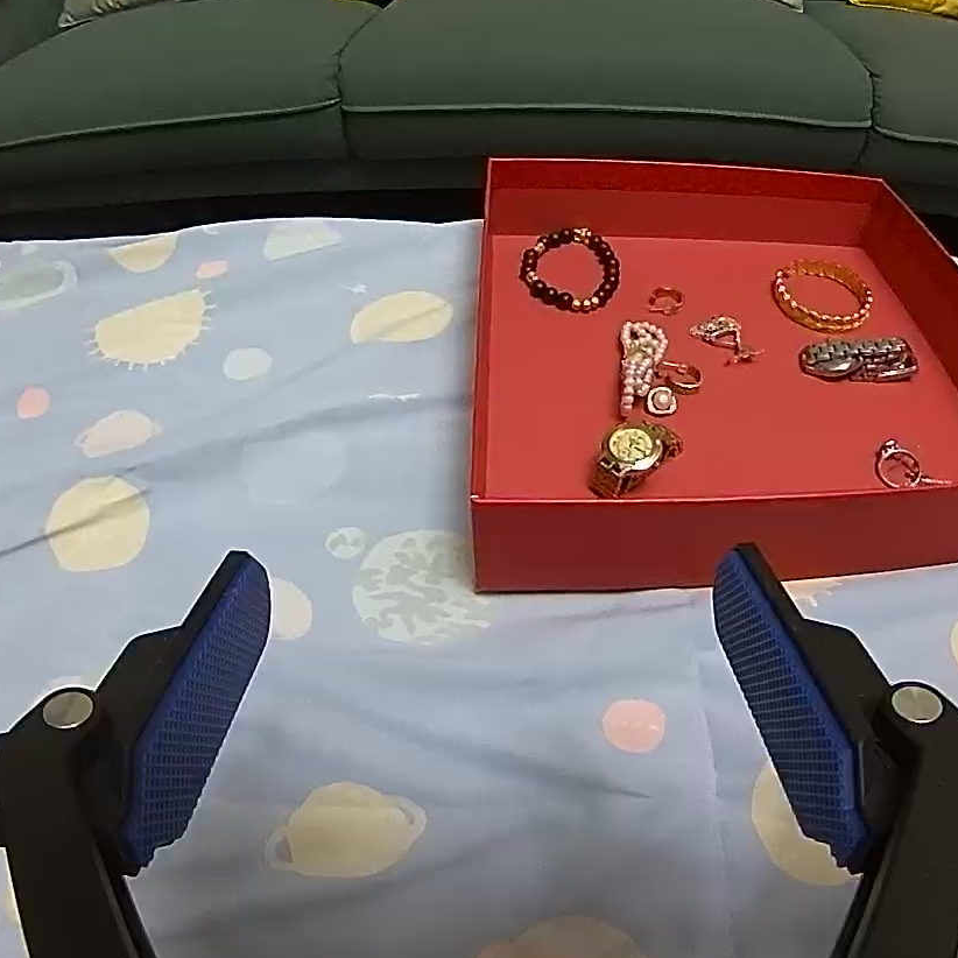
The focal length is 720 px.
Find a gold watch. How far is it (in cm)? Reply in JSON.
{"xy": [636, 453], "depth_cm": 25.7}
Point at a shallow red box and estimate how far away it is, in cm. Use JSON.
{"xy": [772, 469], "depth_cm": 27.5}
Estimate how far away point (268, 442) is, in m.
0.288
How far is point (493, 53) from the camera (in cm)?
83.4
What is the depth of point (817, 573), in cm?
22.8
